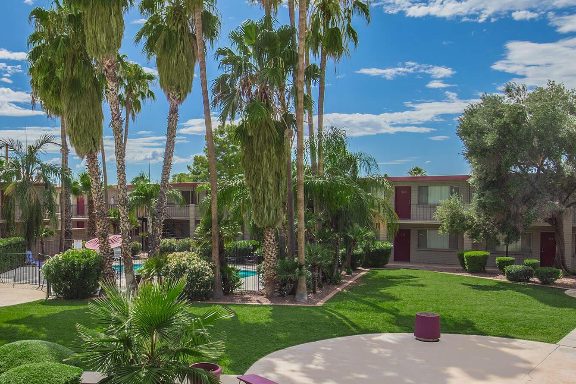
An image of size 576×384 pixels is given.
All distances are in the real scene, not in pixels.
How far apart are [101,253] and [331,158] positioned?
10215mm

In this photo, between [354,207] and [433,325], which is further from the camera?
[354,207]

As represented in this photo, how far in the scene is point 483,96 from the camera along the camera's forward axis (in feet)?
93.1

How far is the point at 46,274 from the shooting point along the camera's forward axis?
59.6ft

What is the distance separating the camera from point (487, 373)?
34.0ft

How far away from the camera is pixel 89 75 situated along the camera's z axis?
20177mm

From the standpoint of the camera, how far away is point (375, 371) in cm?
1043

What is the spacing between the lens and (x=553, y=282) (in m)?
25.4

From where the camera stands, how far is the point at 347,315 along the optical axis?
16216 mm

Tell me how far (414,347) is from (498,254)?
2118 centimetres

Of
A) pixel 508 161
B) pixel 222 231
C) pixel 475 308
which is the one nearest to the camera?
pixel 475 308

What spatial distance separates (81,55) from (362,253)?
54.6 feet

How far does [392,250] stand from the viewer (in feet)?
110

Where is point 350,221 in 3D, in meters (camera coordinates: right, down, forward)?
(2.73, 1.34, 24.56)

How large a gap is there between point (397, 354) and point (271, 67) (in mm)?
9887

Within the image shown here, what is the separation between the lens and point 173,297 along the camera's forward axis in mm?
7473

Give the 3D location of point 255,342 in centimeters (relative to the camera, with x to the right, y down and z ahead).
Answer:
(-75, 342, 1253)

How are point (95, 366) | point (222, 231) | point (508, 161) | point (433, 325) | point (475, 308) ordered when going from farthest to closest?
point (508, 161) > point (222, 231) > point (475, 308) > point (433, 325) > point (95, 366)

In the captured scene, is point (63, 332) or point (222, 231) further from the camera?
point (222, 231)

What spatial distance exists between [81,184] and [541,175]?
32810mm

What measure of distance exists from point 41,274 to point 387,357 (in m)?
15.6

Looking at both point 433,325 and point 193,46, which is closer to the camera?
point 433,325

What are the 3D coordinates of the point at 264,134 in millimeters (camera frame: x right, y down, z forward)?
(-769, -1804, 17989)
